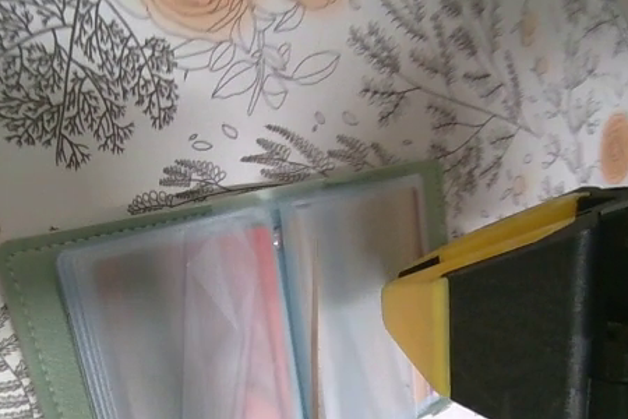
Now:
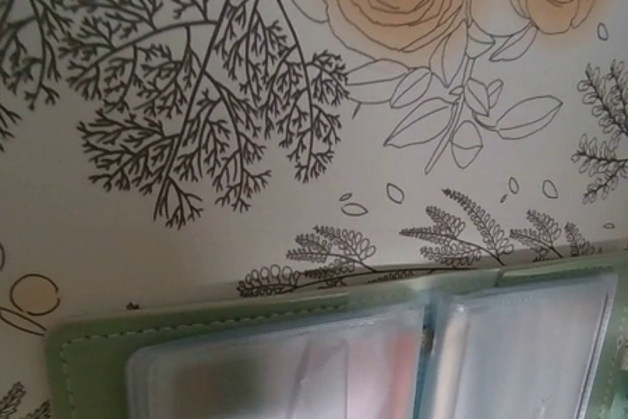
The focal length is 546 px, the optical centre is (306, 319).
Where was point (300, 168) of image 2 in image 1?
[154, 119]
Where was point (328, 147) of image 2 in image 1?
[171, 102]
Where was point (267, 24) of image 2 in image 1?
[107, 23]
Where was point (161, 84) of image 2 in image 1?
[42, 70]
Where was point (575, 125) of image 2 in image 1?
[355, 70]
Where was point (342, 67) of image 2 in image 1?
[168, 47]
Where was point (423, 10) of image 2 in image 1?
[216, 2]
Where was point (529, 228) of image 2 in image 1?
[342, 148]
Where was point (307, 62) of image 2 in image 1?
[142, 45]
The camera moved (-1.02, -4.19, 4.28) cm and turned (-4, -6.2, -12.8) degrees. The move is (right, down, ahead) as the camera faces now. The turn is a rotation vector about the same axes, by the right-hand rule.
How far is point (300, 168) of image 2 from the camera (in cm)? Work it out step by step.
Same point in image 1: (154, 119)
Lens distortion: small
Without the rotation = (154, 119) rotated by (4, 6.2, 12.8) degrees = (264, 56)
Shift in y = 56 − 168 = -112 px
Pixels from centre = 56 − 319 = -263 px
Depth = (focal length × move down − pixels from centre × move ahead) ÷ shift = (546 × (-4.19) − (-263) × 4.28) ÷ (-112) = (-2287.74 − (-1125.64)) ÷ (-112) = -1162.1 ÷ (-112) = 10.4 cm
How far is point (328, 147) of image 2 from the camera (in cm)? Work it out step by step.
Same point in image 1: (171, 102)
Lens distortion: small
Without the rotation = (171, 102) rotated by (4, 6.2, 12.8) degrees = (285, 42)
Shift in y = 42 − 147 = -105 px
Pixels from centre = 42 − 319 = -277 px
Depth = (focal length × move down − pixels from centre × move ahead) ÷ shift = (546 × (-4.19) − (-277) × 4.28) ÷ (-105) = (-2287.74 − (-1185.56)) ÷ (-105) = -1102.18 ÷ (-105) = 10.5 cm
